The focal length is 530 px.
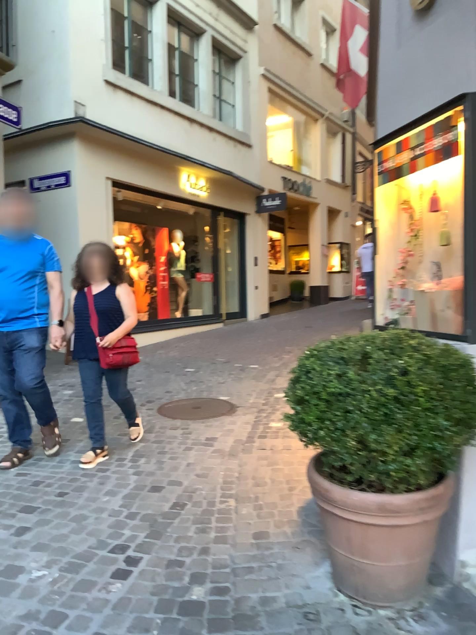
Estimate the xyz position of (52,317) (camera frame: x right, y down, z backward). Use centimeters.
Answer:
(-122, 5, -348)

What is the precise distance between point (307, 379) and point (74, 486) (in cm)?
184

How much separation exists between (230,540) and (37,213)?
7.87 ft

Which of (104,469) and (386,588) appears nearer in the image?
(386,588)

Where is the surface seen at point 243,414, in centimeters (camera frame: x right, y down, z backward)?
(5, 90, -460)

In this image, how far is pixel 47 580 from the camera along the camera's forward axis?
216 cm

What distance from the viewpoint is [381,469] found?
5.90ft

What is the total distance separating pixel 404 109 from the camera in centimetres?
247

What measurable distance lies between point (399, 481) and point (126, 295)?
2.21 m

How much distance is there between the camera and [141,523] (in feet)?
8.72

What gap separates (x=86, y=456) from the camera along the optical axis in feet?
11.5

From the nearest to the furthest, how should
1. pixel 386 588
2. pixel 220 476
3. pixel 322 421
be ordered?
pixel 322 421, pixel 386 588, pixel 220 476

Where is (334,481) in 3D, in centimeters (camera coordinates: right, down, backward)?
(35, 62, -190)

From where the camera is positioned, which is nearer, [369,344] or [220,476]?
[369,344]

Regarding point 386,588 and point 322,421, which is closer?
point 322,421

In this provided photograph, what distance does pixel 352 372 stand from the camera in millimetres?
1865

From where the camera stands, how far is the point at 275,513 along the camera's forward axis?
272 cm

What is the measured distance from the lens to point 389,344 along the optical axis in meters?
2.04

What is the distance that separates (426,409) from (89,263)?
8.14 ft

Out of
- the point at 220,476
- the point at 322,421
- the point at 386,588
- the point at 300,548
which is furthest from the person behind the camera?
the point at 220,476

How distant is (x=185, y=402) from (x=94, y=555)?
264 centimetres

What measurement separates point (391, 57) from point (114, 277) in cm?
211

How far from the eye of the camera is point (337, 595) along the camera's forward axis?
2021 mm
